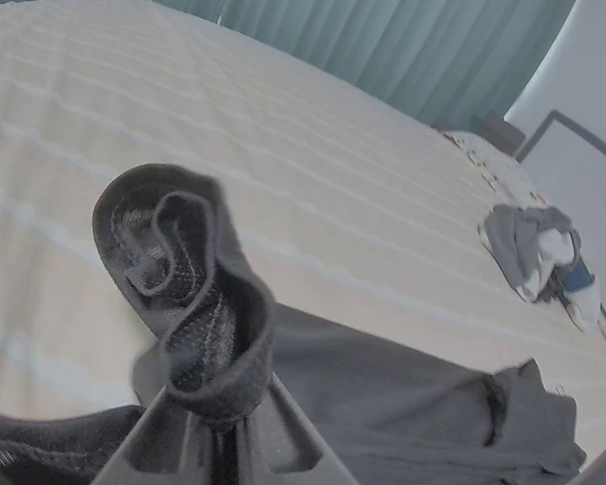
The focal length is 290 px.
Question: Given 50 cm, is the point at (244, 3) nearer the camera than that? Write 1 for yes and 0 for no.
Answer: 0

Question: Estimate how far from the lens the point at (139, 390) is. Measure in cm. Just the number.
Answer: 12.6

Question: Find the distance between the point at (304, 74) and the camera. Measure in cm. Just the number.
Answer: 86.8

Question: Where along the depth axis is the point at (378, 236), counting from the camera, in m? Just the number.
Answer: 0.357

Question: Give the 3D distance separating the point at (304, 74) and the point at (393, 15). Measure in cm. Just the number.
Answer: 80.9

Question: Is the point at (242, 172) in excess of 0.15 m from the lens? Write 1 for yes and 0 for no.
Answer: 1

